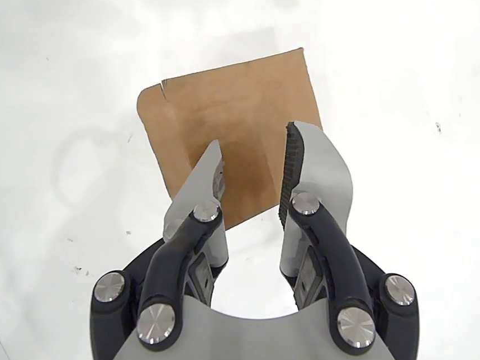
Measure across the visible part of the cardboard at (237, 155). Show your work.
Physical size ≈ 7.7 cm
Opposite edges: (217, 68), (252, 216)
Size in the image = sqrt((252 - 217)^2 + (216 - 68)^2) = 152 px
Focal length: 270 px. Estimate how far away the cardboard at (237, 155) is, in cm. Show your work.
Depth = focal length * physical size / size in the image = 270 * 7.7 / 152 = 13.7 cm
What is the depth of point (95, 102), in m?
0.21
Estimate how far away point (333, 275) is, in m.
0.07
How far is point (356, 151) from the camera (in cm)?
25.3
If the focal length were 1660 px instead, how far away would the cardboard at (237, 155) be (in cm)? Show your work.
Depth = focal length * physical size / size in the image = 1660 * 7.7 / 152 = 84.1 cm
